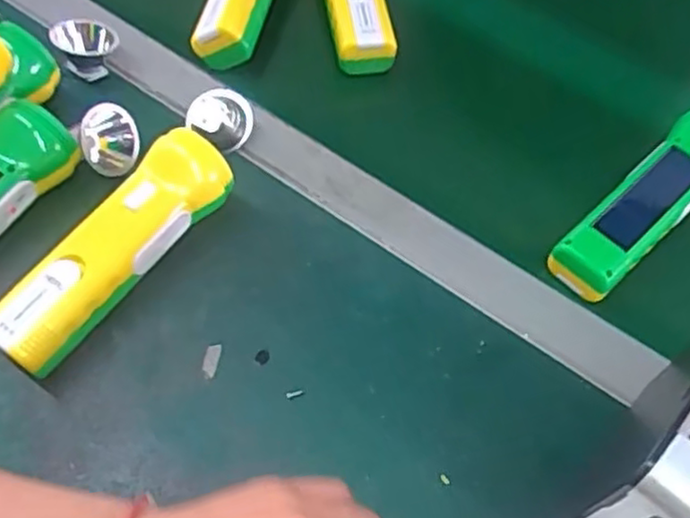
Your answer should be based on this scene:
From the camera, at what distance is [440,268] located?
0.434 meters

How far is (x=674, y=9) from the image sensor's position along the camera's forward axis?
28.87 inches

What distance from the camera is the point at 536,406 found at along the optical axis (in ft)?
1.256

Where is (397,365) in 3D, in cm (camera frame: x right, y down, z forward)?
(3.1, 6.2, 39.5)

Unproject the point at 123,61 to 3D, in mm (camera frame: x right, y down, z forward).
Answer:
(-158, -139, 509)

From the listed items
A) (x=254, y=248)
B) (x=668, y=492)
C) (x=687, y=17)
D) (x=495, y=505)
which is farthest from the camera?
(x=687, y=17)

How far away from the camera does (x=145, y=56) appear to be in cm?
52.3

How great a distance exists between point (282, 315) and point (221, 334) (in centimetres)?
3.7

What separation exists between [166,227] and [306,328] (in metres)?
0.099

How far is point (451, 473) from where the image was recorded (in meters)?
0.360

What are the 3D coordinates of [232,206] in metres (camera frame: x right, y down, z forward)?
(-0.072, -0.033, 0.450)

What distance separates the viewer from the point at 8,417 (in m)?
0.369

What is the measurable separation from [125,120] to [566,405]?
0.321 metres

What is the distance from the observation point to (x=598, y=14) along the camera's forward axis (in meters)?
0.762

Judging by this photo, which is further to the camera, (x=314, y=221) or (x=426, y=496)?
(x=314, y=221)

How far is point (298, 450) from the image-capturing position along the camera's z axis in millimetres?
364

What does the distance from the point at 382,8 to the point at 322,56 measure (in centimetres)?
8.9

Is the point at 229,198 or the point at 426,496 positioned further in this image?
the point at 229,198

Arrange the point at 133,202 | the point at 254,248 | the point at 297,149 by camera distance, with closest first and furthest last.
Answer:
the point at 133,202, the point at 254,248, the point at 297,149

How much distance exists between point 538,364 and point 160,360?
0.219 metres

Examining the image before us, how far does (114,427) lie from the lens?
0.369 meters

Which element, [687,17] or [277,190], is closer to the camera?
[277,190]

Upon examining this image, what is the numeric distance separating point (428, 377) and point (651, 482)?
0.584ft
